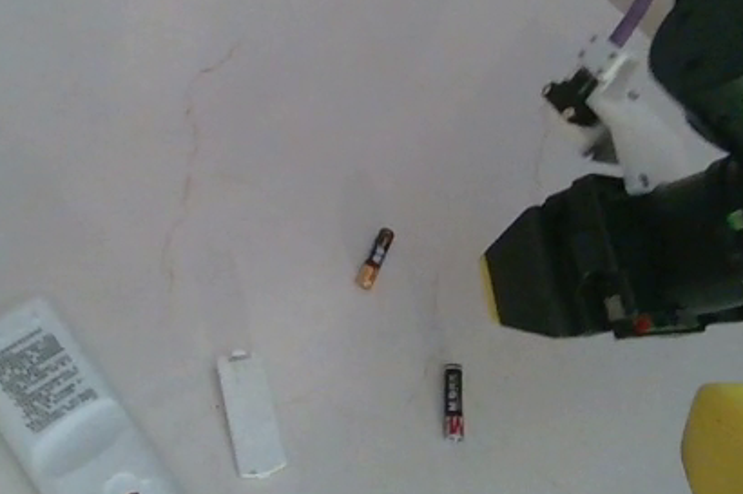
Q: Would the fingertips move past the battery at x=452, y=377 with the gripper advancing 50 cm? (yes/no)
A: Yes
Q: Please indicate whether the robot's gripper is to the left or right of the battery in the image.
A: left
